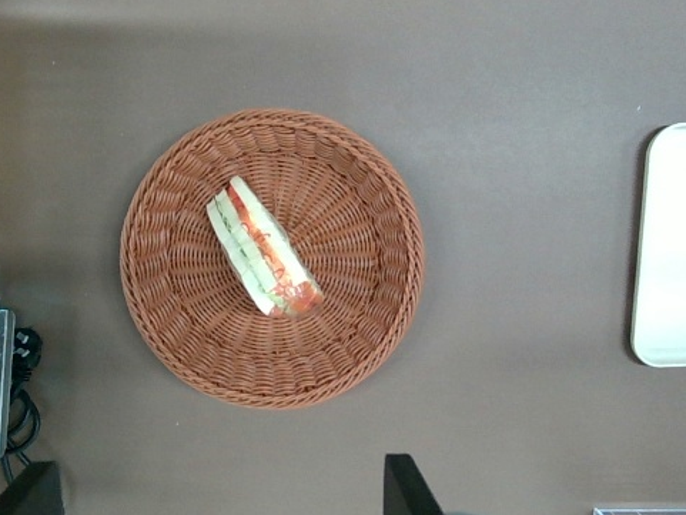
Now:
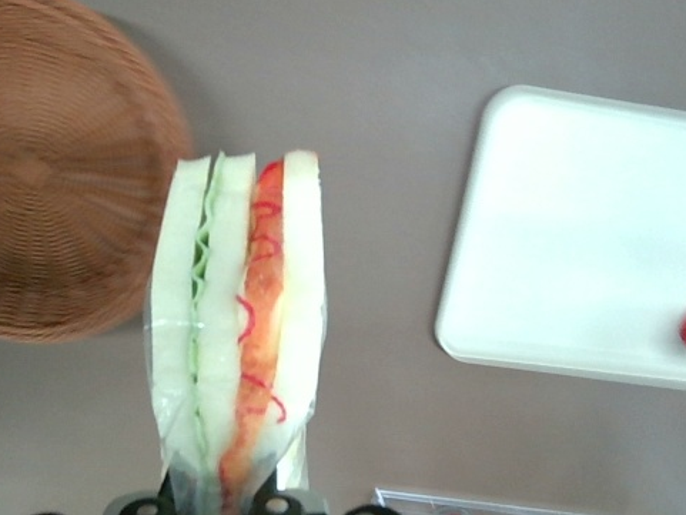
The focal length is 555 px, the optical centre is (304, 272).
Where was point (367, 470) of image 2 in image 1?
[584, 489]
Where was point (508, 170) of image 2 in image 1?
[673, 194]
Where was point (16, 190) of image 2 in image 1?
hidden
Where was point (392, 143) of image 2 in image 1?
[570, 187]
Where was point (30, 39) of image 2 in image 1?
[273, 149]
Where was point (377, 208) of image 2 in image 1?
[564, 245]
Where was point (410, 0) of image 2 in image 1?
[570, 70]
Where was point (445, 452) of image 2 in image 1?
[655, 462]
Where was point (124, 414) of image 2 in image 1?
[358, 466]
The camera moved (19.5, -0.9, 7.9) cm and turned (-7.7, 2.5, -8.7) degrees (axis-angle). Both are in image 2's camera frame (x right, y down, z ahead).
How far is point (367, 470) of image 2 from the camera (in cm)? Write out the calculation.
Match in image 1: (584, 489)
Lens distortion: small
Corrected for the turn = (584, 489) rotated by (7.7, -2.5, 8.7) degrees = (514, 439)
Disparity in x = 514 - 367 = 147 px
Pixels from centre = 514 - 304 = 210 px
Depth = (focal length * move right - pixels from centre * move ahead) / disparity = (555 * 19.5 - 210 * 7.9) / 147 = (10822.5 - 1659) / 147 = 9163.5 / 147 = 62.3 cm
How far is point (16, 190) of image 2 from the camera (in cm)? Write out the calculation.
Match in image 1: hidden, so can't triangulate
Estimated depth: about 49.3 cm
